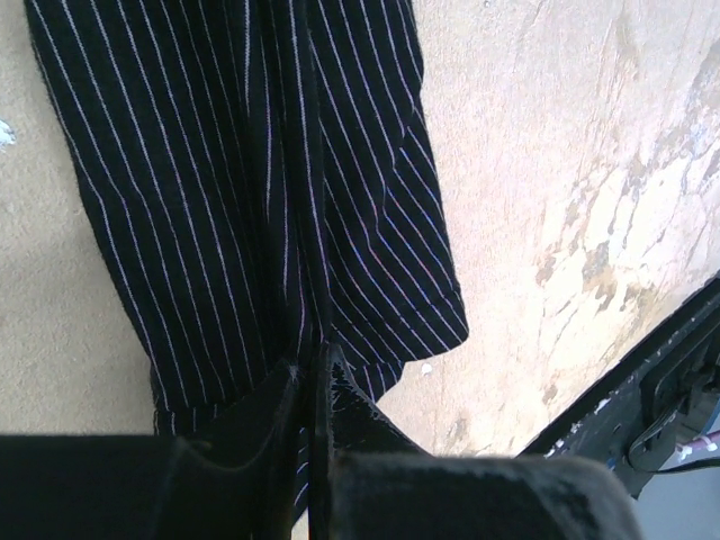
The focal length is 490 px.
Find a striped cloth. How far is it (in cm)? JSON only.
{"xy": [239, 107], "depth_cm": 13.3}
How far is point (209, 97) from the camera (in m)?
0.13
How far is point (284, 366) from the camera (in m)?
0.12
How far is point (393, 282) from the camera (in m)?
0.17
